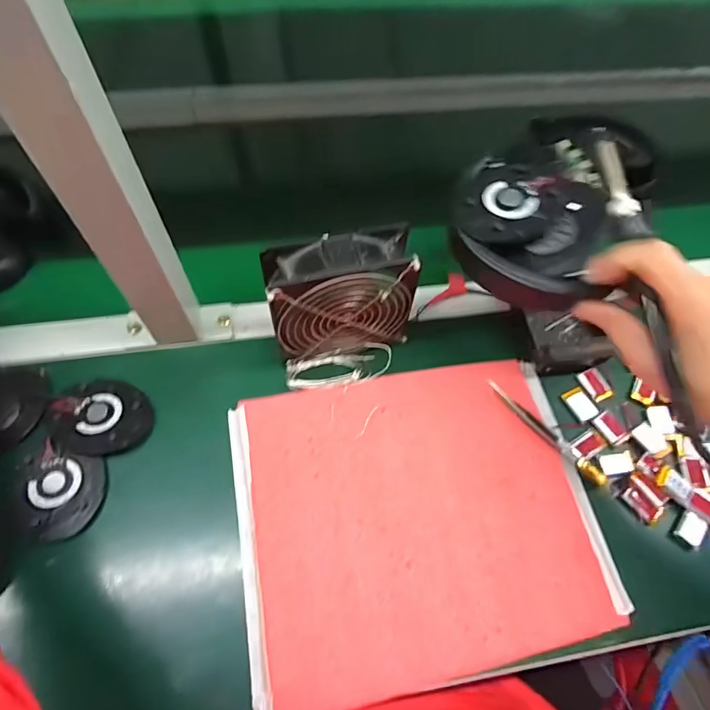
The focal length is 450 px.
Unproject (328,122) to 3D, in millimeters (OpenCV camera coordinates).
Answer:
(-47, -412, 791)

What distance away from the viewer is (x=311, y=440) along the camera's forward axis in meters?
0.379

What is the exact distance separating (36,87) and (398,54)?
1082 millimetres

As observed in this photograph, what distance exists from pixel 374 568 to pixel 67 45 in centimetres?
36.8

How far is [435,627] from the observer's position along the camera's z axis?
316 millimetres

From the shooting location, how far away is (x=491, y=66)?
1058 millimetres

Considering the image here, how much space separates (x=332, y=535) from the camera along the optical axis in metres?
0.343

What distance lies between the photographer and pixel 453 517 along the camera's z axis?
1.159 ft

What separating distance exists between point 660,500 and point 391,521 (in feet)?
0.731

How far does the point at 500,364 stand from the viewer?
16.66 inches

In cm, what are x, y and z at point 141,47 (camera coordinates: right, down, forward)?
(-37.8, -54.5, 79.9)

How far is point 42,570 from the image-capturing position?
1.060 feet

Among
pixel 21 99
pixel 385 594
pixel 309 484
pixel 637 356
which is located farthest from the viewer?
pixel 309 484

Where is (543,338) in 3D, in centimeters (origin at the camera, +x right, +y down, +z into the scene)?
(19.0, -1.7, 44.7)

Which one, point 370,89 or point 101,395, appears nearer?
point 101,395

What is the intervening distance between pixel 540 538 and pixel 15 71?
1.440 feet

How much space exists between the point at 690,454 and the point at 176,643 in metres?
0.444

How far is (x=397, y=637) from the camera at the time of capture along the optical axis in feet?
1.026

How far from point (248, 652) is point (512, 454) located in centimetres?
25.2

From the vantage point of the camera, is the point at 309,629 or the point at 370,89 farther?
the point at 370,89

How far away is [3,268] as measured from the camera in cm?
45.8

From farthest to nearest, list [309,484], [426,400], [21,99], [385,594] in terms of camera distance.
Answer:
[426,400], [309,484], [385,594], [21,99]

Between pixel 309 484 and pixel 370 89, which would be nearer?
pixel 309 484
